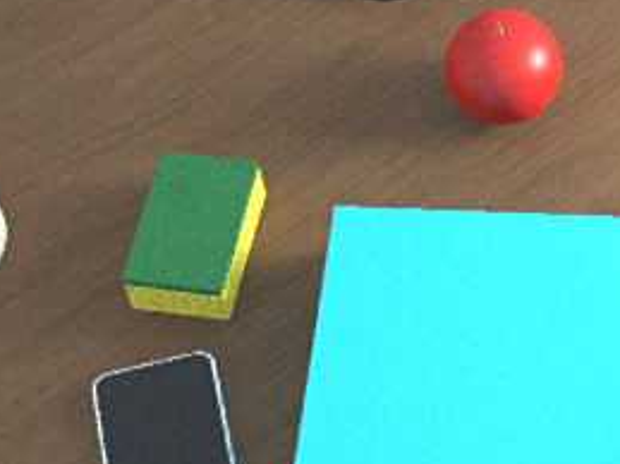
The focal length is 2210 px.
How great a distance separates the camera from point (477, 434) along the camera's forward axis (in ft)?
4.043

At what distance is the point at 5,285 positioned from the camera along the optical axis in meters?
1.389

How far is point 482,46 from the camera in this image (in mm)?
1360

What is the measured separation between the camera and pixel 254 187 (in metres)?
1.374

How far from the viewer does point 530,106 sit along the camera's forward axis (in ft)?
4.491

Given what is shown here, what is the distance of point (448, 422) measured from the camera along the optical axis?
1.239 m

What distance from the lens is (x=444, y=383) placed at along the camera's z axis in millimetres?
1253

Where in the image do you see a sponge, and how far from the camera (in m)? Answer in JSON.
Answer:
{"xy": [195, 235], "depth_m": 1.350}

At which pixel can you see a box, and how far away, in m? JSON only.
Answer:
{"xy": [515, 407], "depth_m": 1.238}
